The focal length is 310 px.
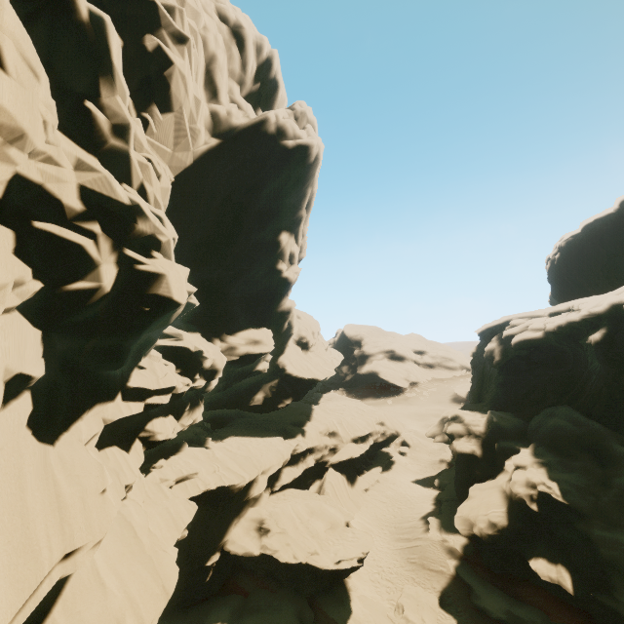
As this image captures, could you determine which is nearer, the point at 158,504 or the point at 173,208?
the point at 158,504

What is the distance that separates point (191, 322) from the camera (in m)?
26.4

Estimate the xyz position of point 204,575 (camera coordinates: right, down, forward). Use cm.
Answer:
(-695, 1701, 2012)

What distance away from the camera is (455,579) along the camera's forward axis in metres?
21.5

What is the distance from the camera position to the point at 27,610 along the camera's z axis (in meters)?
6.11

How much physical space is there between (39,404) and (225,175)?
20.6 meters

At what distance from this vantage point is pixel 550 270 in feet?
156

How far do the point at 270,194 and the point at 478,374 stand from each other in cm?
3497

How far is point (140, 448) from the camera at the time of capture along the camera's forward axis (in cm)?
1557

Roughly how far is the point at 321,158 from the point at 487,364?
32133 millimetres

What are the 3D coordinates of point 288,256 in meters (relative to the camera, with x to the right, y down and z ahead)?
(-2.57, -5.94, 33.62)

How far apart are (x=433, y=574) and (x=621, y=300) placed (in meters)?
23.7

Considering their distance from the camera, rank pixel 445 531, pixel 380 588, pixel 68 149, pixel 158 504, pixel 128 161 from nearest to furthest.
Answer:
1. pixel 68 149
2. pixel 128 161
3. pixel 158 504
4. pixel 380 588
5. pixel 445 531

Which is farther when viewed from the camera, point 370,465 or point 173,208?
point 370,465

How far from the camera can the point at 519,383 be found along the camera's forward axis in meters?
31.3

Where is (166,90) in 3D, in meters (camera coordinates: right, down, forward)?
(-7.99, -12.16, 17.11)

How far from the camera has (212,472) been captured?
20.0 m

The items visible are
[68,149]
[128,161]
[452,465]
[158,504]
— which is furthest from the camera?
[452,465]

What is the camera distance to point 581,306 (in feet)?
87.6

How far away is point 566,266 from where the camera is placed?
44812 millimetres

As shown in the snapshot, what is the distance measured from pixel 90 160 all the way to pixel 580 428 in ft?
108

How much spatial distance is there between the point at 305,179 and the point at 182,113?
14.0 meters

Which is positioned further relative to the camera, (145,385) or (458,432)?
(458,432)
